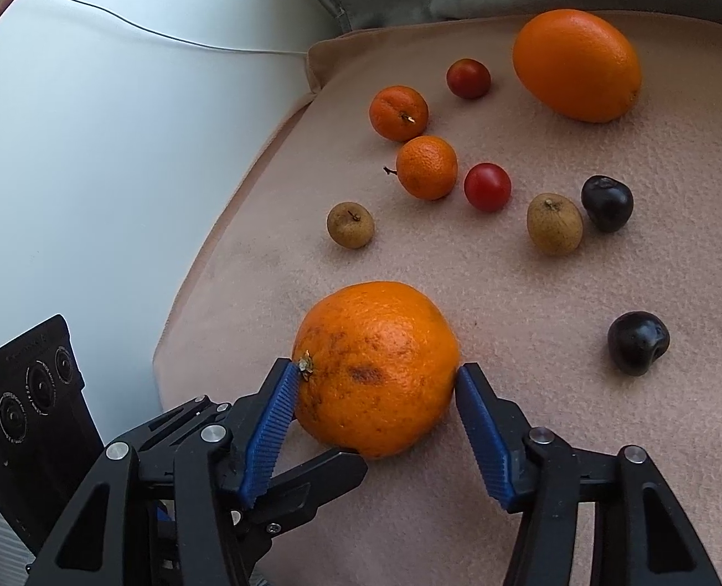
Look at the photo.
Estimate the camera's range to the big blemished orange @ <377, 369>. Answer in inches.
About 4.2 inches.
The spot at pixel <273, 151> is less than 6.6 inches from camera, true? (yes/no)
No.
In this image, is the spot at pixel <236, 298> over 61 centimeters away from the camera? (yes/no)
No.
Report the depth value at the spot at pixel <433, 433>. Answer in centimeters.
About 13.0 centimeters.
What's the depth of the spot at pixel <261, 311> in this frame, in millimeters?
About 234 millimeters.
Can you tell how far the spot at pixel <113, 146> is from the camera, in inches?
About 9.5 inches.
